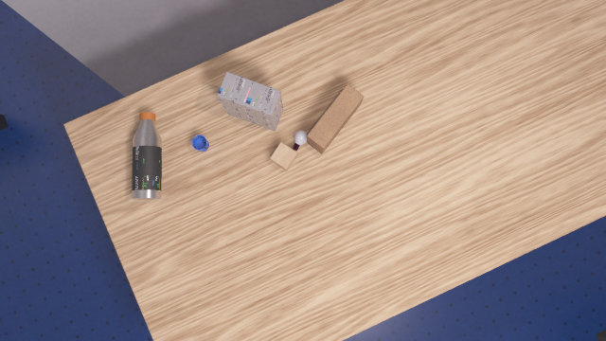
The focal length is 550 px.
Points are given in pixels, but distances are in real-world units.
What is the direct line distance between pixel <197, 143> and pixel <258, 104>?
About 8 in

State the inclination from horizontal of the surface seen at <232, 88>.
About 0°

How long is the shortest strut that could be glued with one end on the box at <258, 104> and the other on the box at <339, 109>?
About 3 in

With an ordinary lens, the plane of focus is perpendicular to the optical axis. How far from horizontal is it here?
About 7°

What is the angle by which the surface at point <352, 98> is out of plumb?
About 90°

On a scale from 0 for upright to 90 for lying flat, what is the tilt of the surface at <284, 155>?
About 90°

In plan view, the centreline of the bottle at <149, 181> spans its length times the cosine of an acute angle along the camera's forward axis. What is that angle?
About 2°

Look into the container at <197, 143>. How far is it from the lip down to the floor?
About 1 in

